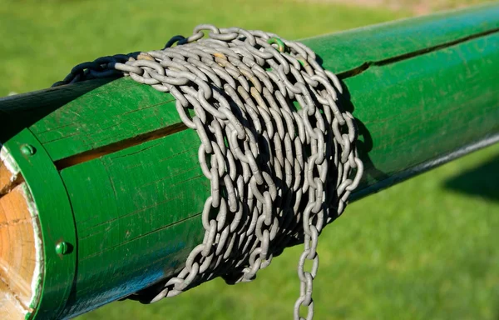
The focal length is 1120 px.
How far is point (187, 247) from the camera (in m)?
0.863
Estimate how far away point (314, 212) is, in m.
0.926
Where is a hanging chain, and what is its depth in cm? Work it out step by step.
Position in the image: (251, 147)
Edge pixels: (209, 25), (311, 317)
Apparent size = √((311 - 209)² + (317 - 25)²) = 309 px
Actual size ≈ 25.0 cm
Depth = focal length · actual size / apparent size = 1120 · 25.0 / 309 = 90.6 cm
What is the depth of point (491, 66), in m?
1.135
